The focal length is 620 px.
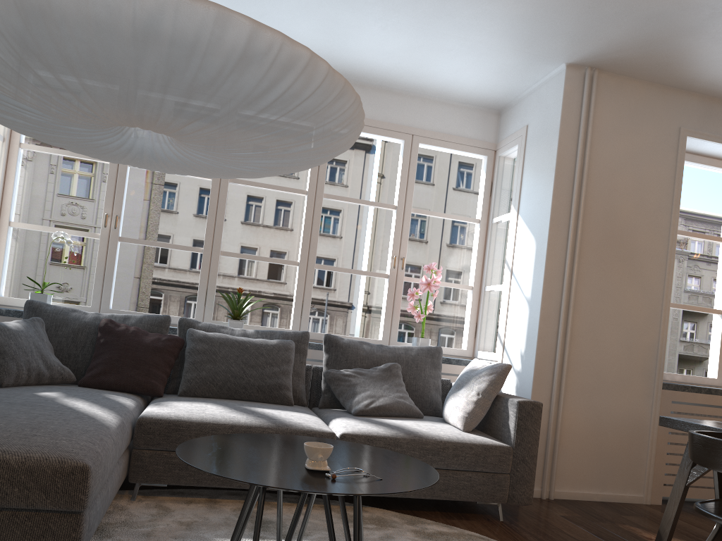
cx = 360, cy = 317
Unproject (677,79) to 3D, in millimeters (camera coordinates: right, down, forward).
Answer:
(2057, -1550, 4056)

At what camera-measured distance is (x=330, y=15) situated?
3746 mm

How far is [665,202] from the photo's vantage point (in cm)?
419

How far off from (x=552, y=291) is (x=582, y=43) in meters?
1.50

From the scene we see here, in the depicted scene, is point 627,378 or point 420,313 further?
point 420,313

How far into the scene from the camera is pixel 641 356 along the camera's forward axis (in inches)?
163

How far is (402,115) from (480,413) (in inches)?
97.5

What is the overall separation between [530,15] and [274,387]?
8.41 ft

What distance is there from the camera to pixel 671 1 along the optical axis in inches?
126

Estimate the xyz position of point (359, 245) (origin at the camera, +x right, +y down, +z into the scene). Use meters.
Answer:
(-0.10, -6.68, 57.90)

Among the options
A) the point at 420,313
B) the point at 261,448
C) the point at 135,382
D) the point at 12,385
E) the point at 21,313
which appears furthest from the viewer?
the point at 420,313

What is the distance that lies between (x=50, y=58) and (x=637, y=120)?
12.2 feet

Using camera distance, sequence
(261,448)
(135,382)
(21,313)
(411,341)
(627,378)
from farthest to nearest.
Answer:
(411,341) → (627,378) → (21,313) → (135,382) → (261,448)

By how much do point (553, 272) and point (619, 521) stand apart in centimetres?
154

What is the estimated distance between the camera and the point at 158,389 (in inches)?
136

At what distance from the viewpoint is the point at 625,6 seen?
130 inches

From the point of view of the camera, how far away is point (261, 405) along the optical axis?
349cm

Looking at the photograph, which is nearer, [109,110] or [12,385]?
[109,110]

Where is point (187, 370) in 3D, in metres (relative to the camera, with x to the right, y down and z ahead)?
(-0.99, 0.31, 3.57)

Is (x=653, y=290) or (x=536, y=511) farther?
(x=653, y=290)

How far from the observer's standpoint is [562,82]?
405cm

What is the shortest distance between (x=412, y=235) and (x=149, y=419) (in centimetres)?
5296

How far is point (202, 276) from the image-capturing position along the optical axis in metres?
4.41
